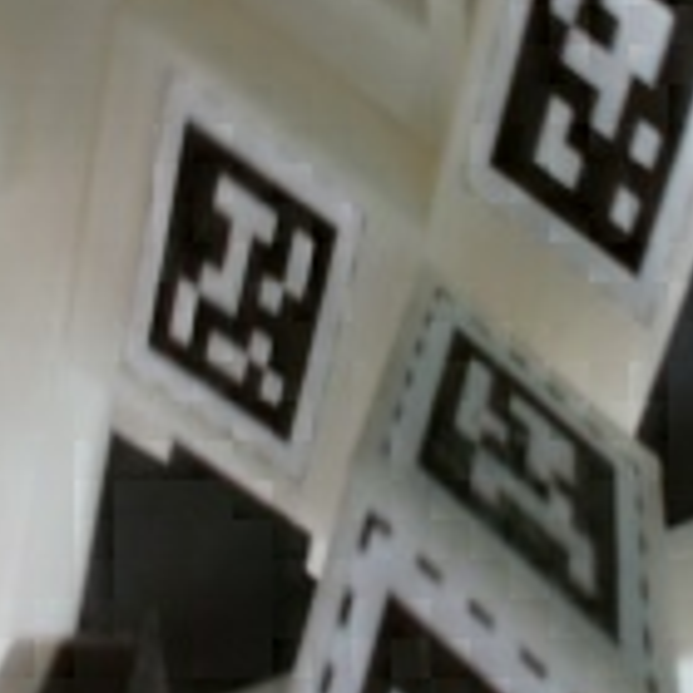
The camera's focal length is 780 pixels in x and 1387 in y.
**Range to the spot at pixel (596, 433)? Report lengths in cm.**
8.8

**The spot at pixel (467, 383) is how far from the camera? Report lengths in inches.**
3.3

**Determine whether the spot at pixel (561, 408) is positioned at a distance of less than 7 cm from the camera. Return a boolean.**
False

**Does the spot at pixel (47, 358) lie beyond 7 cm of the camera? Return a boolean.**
True

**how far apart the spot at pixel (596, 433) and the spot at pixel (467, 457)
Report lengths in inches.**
0.9

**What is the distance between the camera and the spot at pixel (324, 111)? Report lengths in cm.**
10.0

